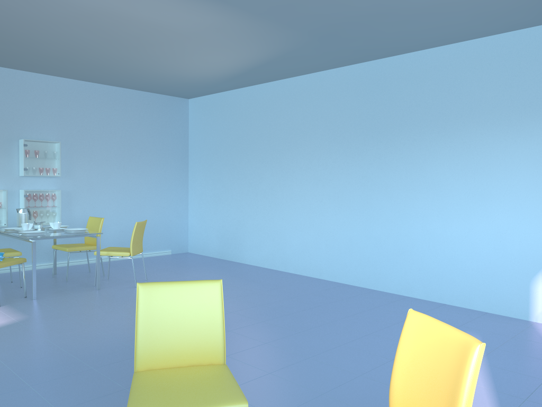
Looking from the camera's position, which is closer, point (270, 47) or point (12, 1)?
point (12, 1)

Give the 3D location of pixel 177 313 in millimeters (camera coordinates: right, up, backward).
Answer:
(-376, -440, -1881)

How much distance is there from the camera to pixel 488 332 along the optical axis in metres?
3.58

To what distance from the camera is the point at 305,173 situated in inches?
226

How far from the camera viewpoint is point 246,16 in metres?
3.90

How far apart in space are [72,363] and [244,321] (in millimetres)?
1361

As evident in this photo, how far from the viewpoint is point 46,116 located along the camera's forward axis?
6.07 meters

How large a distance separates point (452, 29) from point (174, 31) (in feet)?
8.22

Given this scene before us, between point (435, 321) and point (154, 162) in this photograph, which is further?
point (154, 162)

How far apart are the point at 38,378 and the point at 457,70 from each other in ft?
14.0

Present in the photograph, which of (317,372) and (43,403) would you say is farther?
(317,372)

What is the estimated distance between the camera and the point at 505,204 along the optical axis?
4.07 m

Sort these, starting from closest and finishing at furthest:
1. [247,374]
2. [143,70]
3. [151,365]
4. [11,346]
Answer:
[151,365] → [247,374] → [11,346] → [143,70]

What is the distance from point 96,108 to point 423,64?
4350 mm

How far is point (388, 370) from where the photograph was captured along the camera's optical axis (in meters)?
2.81

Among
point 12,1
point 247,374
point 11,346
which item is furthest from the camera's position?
point 12,1

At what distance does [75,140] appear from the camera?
635 centimetres

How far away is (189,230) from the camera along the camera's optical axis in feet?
25.2

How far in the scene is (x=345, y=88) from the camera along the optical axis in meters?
5.44

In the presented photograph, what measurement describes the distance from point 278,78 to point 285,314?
332cm

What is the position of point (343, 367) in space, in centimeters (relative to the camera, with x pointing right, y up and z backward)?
(44, -99, -284)

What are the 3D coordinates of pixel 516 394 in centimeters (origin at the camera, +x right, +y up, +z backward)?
(131, -101, -250)

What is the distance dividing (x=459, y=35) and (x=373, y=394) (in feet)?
11.1
